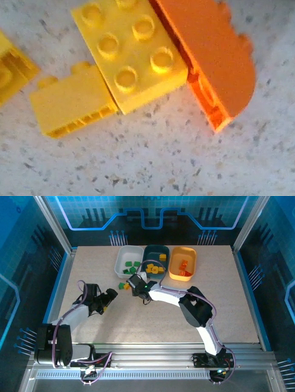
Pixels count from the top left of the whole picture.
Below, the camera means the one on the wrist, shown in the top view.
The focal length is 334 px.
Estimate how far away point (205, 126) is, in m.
0.15
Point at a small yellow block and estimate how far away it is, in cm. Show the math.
Position in the image: (75, 109)
Edges: (35, 116), (106, 84)
Size in the image = √((106 - 35)² + (116 - 84)²) = 78 px
Actual size ≈ 3.2 cm
Distance = focal length · actual size / size in the image = 334 · 3.2 / 78 = 13.7 cm
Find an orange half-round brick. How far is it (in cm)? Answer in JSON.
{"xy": [208, 55], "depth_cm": 12.1}
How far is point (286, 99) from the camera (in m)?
0.15
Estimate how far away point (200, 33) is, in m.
0.12
